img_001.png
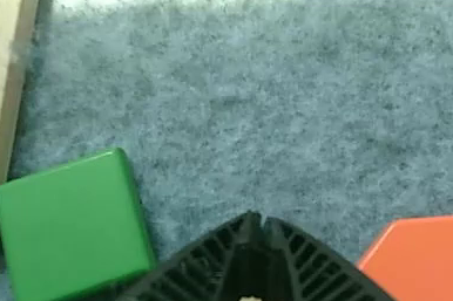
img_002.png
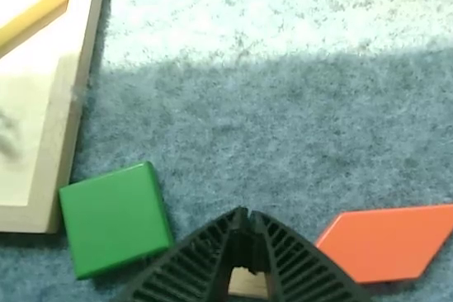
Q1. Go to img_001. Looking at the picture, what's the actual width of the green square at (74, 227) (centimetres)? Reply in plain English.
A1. The width across the green square at (74, 227) works out to 4 cm.

